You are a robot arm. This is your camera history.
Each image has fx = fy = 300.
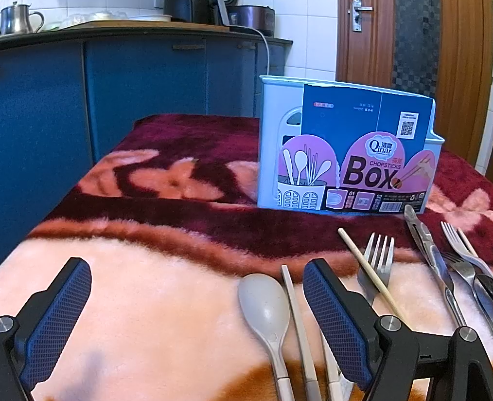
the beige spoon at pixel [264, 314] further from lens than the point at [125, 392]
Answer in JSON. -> {"result": true}
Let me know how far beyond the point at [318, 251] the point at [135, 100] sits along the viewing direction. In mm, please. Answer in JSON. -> {"result_mm": 481}
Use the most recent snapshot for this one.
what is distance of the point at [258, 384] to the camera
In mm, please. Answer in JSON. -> {"result_mm": 126}
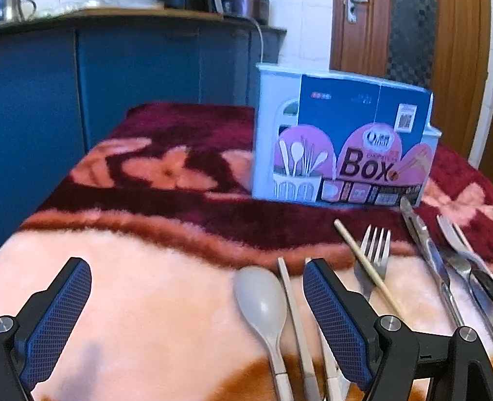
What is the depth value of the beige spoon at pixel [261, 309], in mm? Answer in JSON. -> {"result_mm": 158}
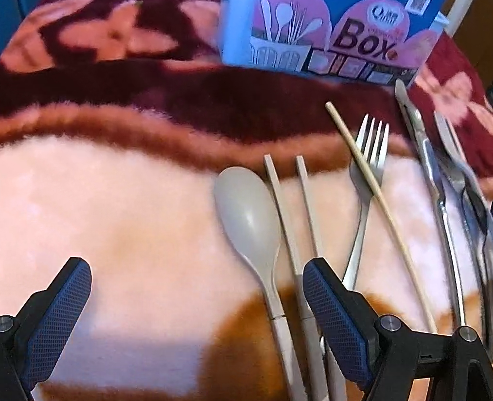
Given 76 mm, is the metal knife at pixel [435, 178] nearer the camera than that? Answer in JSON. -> {"result": false}
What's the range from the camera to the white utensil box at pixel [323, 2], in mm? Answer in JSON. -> {"result_mm": 153}
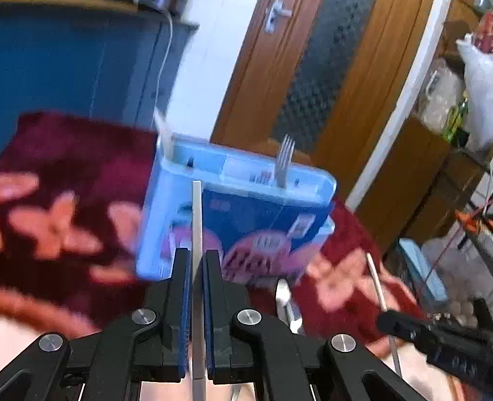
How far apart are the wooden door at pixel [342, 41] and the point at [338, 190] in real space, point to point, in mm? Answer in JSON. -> {"result_mm": 815}
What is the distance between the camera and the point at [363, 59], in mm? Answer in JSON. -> {"result_mm": 1340}
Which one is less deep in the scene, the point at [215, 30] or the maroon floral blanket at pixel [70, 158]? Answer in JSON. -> {"result": "maroon floral blanket at pixel [70, 158]"}
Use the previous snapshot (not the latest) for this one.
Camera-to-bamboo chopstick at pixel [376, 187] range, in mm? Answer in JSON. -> {"result_mm": 167}
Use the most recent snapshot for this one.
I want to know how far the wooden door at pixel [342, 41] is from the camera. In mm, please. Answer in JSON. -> {"result_mm": 1312}
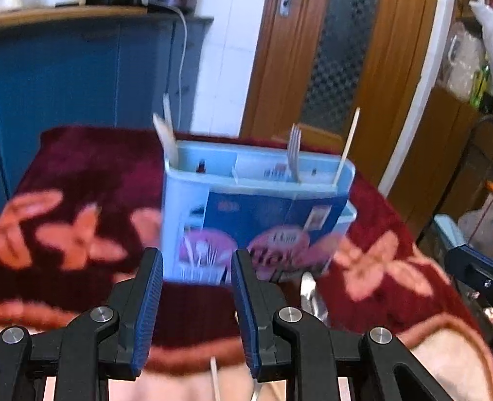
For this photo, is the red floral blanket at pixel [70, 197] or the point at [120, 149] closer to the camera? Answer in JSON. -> {"result": "red floral blanket at pixel [70, 197]"}
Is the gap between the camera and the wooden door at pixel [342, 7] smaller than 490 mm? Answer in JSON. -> {"result": false}
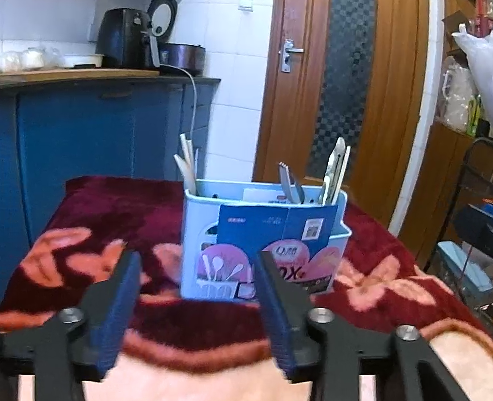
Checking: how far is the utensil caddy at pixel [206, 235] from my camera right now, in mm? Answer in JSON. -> {"result_mm": 282}
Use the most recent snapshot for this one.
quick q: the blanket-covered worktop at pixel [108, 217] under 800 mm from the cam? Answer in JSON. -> {"result": true}
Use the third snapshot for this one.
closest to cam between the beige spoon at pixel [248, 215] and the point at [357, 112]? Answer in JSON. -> {"result": "beige spoon at pixel [248, 215]"}
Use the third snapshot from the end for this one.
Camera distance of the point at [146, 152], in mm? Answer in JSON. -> {"result_mm": 442}
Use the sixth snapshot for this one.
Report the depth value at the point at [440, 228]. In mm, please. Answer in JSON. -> {"result_mm": 1053}
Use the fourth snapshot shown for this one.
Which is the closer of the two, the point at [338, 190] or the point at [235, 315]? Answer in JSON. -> {"result": "point at [235, 315]"}
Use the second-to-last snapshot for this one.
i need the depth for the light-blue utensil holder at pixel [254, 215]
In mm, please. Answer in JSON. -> {"result_mm": 232}
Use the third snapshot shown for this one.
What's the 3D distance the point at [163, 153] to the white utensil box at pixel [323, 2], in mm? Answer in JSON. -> {"result_mm": 136}
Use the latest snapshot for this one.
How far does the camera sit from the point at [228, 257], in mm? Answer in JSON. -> {"result_mm": 287}
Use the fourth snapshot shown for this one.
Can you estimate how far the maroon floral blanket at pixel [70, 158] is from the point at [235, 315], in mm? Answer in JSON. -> {"result_mm": 365}
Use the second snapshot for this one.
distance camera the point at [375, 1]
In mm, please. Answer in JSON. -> {"result_mm": 1143}
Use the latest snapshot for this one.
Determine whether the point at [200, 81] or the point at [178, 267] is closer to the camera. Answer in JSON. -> {"result": "point at [178, 267]"}
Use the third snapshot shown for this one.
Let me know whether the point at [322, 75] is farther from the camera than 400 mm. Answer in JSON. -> {"result": false}
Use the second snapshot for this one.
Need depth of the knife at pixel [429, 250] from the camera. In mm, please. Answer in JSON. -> {"result_mm": 206}
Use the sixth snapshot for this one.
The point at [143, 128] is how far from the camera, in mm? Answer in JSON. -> {"result_mm": 1012}
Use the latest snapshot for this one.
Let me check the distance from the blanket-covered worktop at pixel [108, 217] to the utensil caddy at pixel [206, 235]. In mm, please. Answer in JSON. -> {"result_mm": 217}
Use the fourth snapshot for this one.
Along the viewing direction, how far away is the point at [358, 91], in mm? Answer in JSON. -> {"result_mm": 1423}
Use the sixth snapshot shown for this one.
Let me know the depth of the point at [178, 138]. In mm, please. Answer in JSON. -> {"result_mm": 1321}
